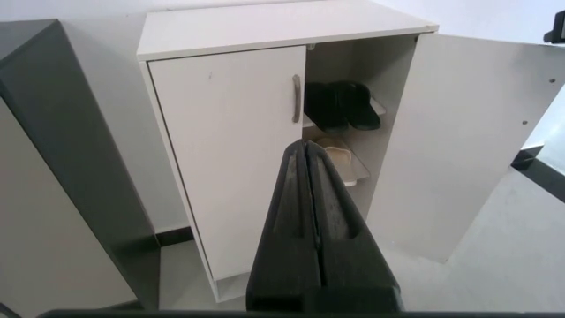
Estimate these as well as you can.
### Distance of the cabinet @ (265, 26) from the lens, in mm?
493 mm

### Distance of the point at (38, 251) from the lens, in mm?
558 mm

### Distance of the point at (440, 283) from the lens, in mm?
944 mm

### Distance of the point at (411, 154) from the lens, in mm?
646 mm

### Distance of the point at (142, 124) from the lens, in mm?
742 mm

